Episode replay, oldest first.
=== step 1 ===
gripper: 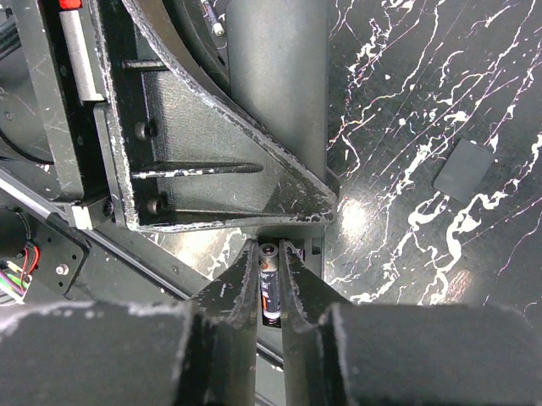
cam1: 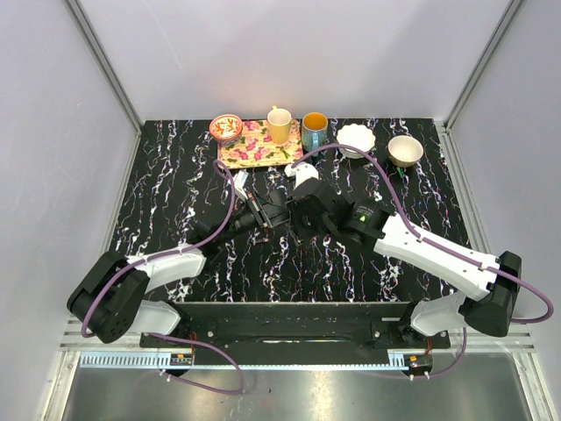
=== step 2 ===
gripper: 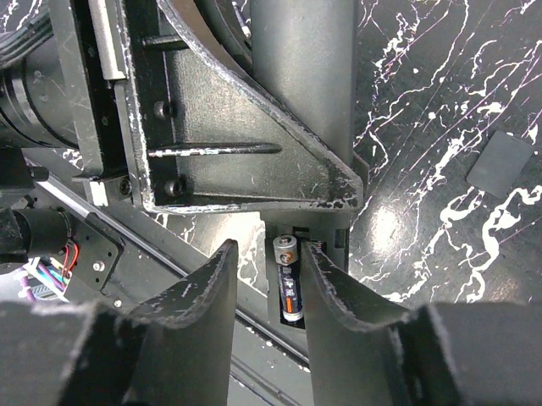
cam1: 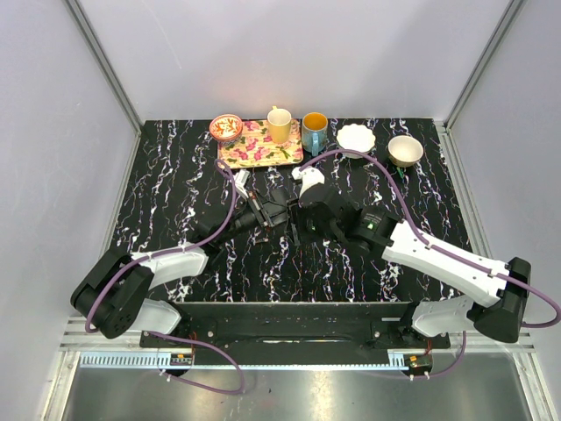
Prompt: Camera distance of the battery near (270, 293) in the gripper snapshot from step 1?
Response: approximately 15.5 cm

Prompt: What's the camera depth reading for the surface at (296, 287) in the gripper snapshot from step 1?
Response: approximately 9.1 cm

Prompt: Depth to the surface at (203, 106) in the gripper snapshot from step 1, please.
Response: approximately 12.3 cm

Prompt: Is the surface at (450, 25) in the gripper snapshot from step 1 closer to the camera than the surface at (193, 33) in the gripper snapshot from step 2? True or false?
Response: false

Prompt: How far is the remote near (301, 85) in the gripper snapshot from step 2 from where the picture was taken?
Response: approximately 11.7 cm

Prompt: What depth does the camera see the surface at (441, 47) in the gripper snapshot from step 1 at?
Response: approximately 33.0 cm

